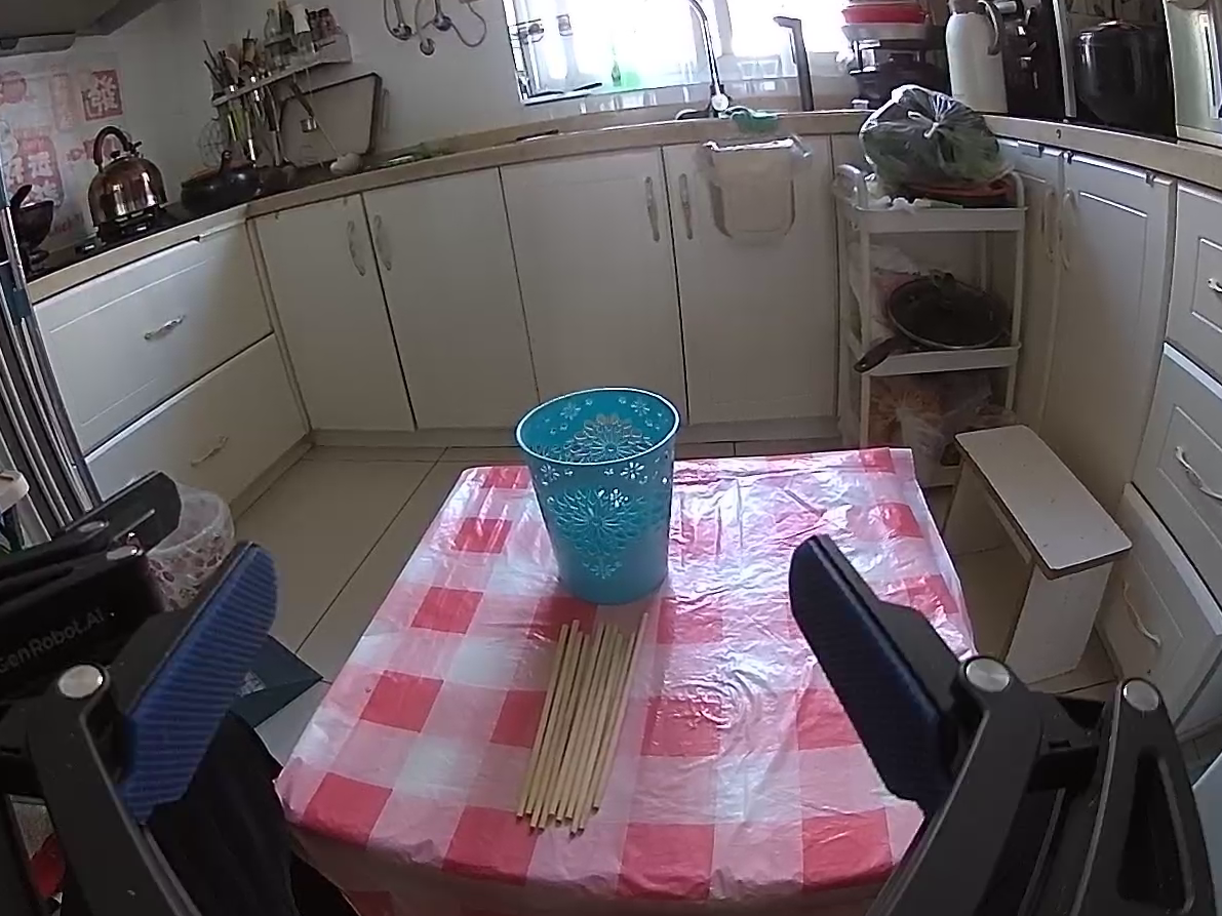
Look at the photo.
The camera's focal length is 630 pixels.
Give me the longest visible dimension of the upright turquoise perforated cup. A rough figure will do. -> approx. 8 inches
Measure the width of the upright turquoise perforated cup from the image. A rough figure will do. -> approx. 4 inches
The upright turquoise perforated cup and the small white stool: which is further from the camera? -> the small white stool
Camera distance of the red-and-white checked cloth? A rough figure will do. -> approx. 15 inches
